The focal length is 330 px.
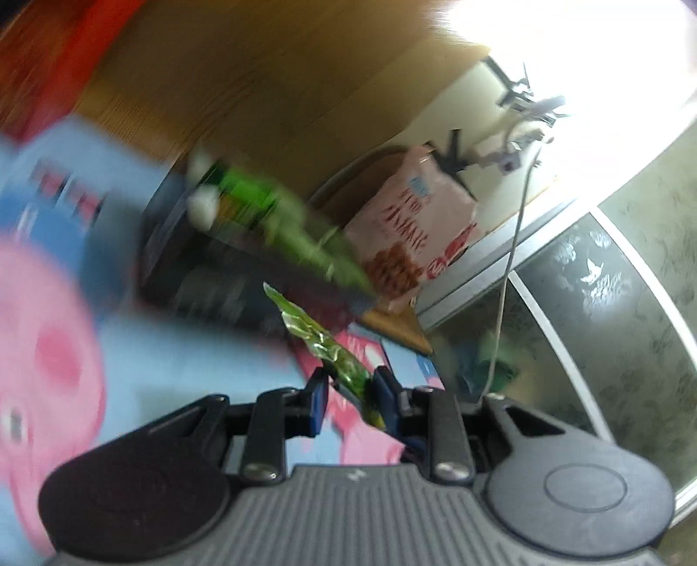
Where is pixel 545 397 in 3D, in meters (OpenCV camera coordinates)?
(0.406, 0.213, 0.592)

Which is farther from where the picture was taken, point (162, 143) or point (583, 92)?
point (583, 92)

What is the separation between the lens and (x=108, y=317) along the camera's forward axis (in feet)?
0.524

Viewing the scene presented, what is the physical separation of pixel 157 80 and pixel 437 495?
1.353 feet

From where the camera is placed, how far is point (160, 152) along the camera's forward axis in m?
0.295

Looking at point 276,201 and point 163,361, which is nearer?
point 163,361

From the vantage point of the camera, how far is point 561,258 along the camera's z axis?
639 millimetres

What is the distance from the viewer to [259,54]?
0.269 metres

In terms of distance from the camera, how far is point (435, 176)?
0.457 meters

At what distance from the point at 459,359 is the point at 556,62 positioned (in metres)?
0.679

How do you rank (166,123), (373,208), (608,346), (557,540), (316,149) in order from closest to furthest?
(557,540) < (166,123) < (316,149) < (373,208) < (608,346)

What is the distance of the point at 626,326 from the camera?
510mm

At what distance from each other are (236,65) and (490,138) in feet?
1.330

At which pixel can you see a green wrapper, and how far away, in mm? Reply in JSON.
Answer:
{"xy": [323, 344], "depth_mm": 158}

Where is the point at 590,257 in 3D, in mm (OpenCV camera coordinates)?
(533, -96, 594)

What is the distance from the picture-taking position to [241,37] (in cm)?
24.5

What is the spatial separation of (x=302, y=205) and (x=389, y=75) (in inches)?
7.86

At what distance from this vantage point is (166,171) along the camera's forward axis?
0.299 metres
